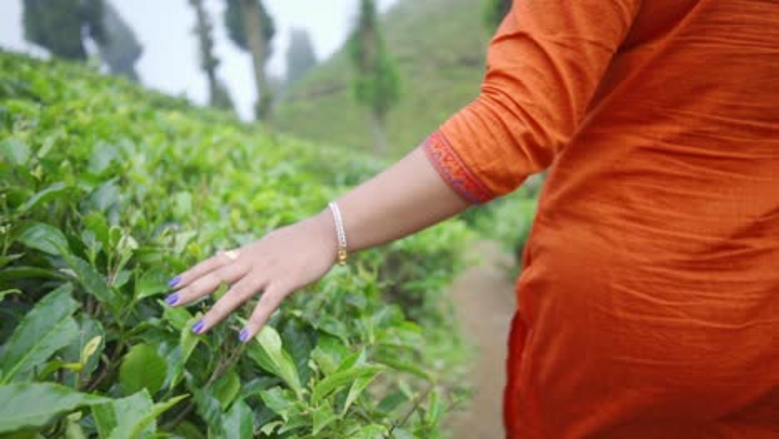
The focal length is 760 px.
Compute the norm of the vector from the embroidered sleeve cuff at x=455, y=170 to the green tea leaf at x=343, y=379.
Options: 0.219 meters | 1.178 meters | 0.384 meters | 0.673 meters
0.219 meters
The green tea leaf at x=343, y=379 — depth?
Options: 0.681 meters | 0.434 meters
0.681 meters
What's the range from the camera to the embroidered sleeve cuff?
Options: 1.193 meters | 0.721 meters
0.721 meters
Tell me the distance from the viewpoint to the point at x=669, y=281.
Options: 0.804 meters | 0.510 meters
0.804 meters
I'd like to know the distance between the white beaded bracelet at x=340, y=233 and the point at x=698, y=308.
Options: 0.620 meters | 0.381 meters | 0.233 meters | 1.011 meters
0.381 meters
